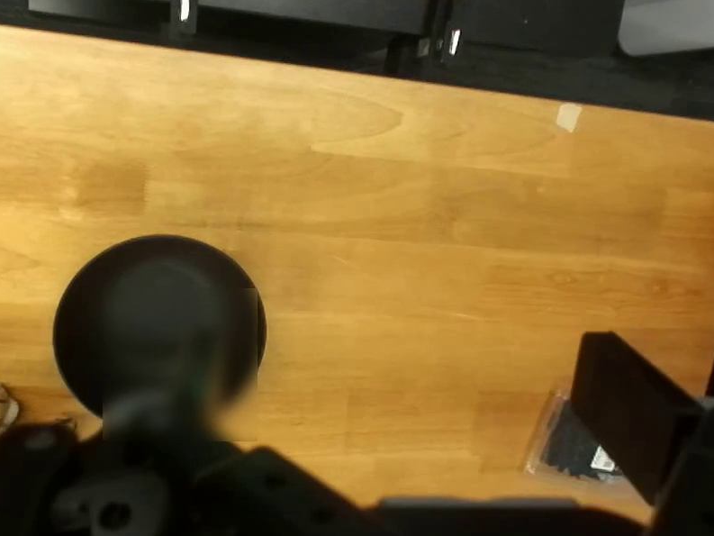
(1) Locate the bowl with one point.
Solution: (x=157, y=266)
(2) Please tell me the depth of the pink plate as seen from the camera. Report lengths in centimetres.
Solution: not in frame
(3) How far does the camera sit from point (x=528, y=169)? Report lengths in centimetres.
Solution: 67.3
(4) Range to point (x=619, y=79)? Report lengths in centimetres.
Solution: 155.4
